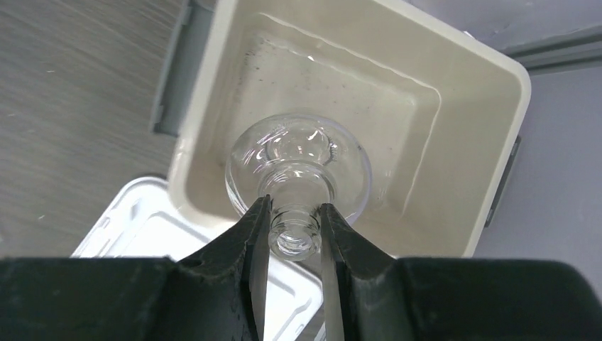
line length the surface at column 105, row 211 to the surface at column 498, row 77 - 43.6 cm
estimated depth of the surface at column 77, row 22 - 30.4 cm
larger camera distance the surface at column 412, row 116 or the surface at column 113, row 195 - the surface at column 412, row 116
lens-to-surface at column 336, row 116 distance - 39.3 cm
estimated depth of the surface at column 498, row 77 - 30.1 cm
